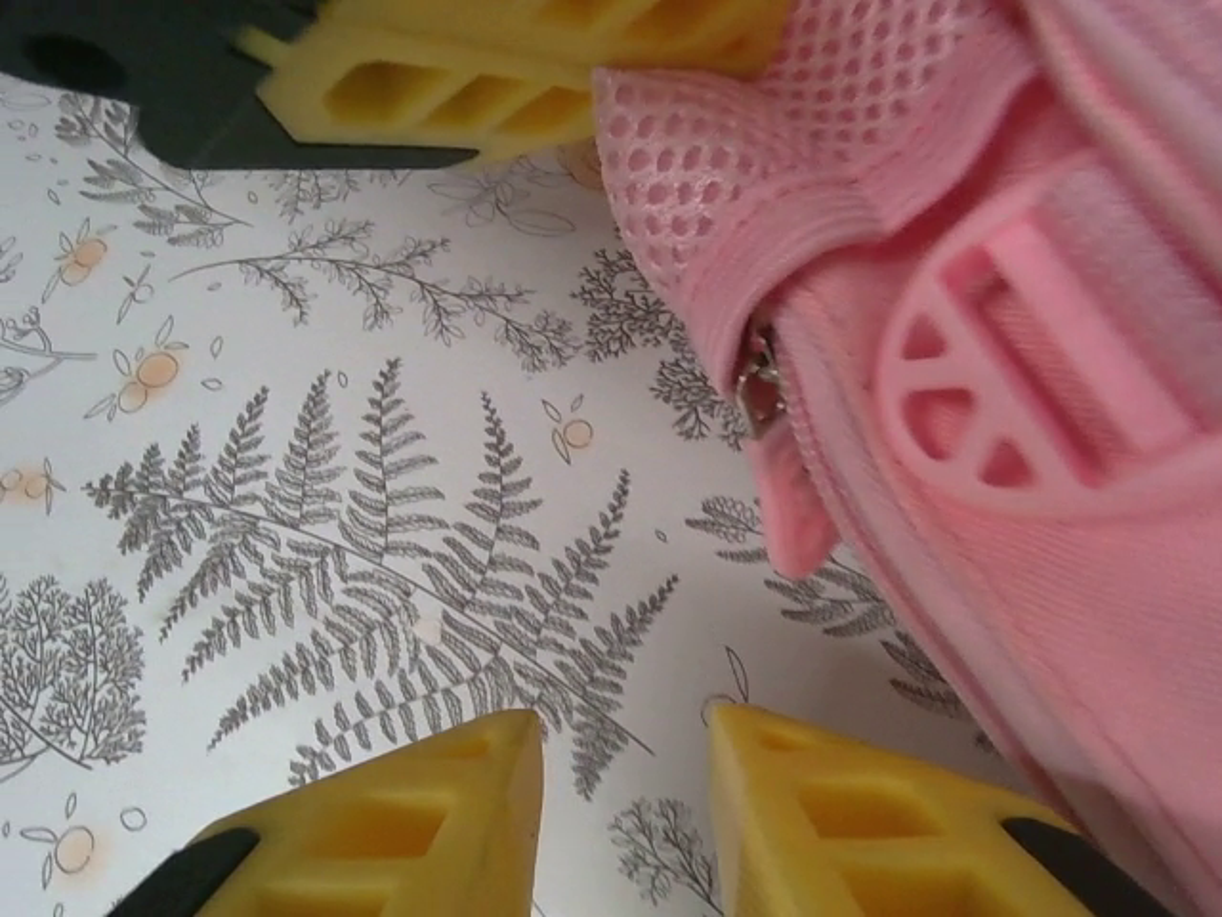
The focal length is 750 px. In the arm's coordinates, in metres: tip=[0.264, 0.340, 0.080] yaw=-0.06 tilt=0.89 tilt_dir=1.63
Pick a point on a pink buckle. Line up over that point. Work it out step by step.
Pink buckle: pixel (1016, 457)
Where the gripper would land: (669, 769)
Error right in the picture ≈ 0.041 m
Error up in the picture ≈ 0.019 m
Picture right, in the arm's axes = (cos(yaw), sin(yaw)) = (cos(-0.06), sin(-0.06)) = (0.998, -0.060)
Picture up, in the arm's axes = (-sin(yaw), cos(yaw)) = (0.060, 0.998)
Move = error right × picture right + error up × picture up = 0.041 × (0.998, -0.060) + 0.019 × (0.060, 0.998) = (0.042, 0.017) m
Target = tip + move = (0.264, 0.340) + (0.042, 0.017) = (0.306, 0.357) m
Length of the move = √(0.042² + 0.017²) = 0.045 m
Already lined up (within 0.02 m)? 0.045 ≥ 0.02, so no
